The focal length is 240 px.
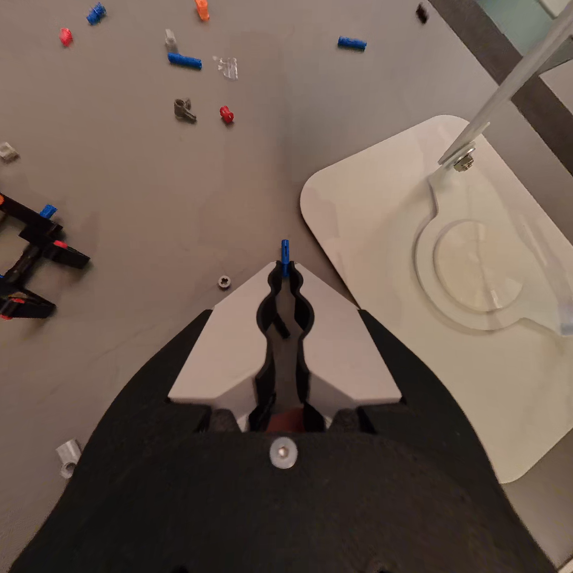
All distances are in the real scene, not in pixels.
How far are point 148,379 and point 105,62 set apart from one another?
240 mm

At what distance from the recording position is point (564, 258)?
0.176 m

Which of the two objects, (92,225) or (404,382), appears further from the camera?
(92,225)

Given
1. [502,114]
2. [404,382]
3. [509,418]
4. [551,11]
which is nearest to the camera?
[404,382]

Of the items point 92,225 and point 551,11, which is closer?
point 92,225

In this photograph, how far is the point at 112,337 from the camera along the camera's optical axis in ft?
0.457

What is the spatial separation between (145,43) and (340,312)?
0.830 ft

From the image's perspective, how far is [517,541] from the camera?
0.042 metres

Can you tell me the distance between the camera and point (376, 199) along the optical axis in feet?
0.568

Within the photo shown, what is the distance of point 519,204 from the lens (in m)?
0.183

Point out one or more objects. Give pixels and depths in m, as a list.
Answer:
- book stand (356,217): 0.169 m
- small grey bush (223,282): 0.154 m
- black partly built lego assembly (34,260): 0.138 m
- red bush (226,114): 0.171 m
- small blue pin (285,252): 0.154 m
- dark grey connector (184,110): 0.169 m

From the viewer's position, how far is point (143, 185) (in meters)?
0.161

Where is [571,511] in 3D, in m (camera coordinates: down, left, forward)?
(0.133, -0.169, 0.142)

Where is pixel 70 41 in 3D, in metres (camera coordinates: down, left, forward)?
(-0.181, 0.159, 0.177)

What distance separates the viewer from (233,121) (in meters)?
0.179

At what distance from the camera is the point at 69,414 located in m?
0.129

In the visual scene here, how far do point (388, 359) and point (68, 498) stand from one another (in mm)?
81

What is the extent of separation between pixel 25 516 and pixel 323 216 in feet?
0.744
